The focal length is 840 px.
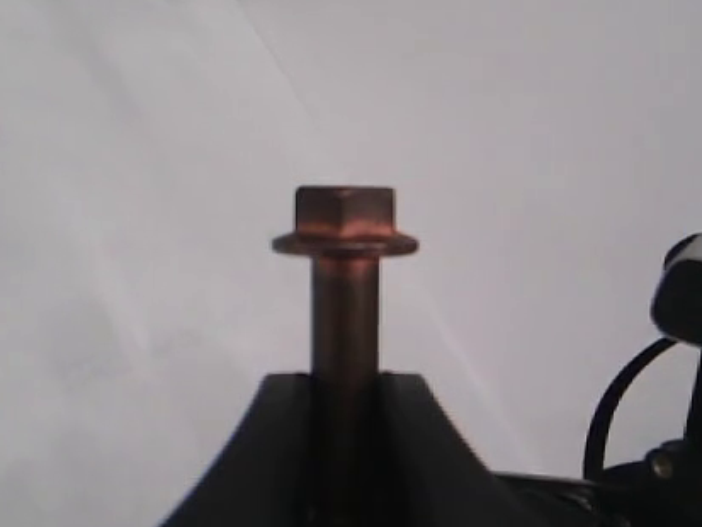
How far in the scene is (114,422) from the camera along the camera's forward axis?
364 mm

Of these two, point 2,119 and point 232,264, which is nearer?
point 2,119

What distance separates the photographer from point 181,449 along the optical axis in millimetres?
386

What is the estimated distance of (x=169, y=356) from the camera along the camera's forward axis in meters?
0.417

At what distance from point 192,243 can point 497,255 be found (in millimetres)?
305

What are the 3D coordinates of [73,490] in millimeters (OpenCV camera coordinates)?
(-106, 86, 327)

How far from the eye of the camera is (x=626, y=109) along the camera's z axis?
2.123 ft

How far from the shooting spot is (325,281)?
4.30 inches

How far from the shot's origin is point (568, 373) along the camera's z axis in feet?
2.282

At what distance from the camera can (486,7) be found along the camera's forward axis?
0.685 meters

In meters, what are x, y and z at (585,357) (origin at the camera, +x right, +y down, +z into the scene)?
(0.188, 0.075, 0.688)

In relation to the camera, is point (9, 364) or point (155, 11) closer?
point (9, 364)

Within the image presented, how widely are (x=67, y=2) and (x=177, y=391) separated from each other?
11.32 inches

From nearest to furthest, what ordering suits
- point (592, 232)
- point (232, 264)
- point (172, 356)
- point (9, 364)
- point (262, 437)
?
point (262, 437)
point (9, 364)
point (172, 356)
point (232, 264)
point (592, 232)

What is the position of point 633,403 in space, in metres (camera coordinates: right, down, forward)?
(0.218, 0.108, 0.667)

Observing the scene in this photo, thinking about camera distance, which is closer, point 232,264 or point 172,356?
point 172,356

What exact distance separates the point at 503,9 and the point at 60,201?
1.366 ft

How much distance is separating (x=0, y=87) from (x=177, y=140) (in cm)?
13.5

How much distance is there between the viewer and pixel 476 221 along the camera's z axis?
0.711 m

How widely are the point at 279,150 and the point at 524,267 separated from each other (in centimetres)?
22.4

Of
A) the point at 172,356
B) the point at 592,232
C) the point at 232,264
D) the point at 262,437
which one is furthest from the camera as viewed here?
the point at 592,232

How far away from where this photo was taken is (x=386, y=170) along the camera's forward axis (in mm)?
742

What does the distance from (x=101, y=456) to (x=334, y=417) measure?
0.868 feet
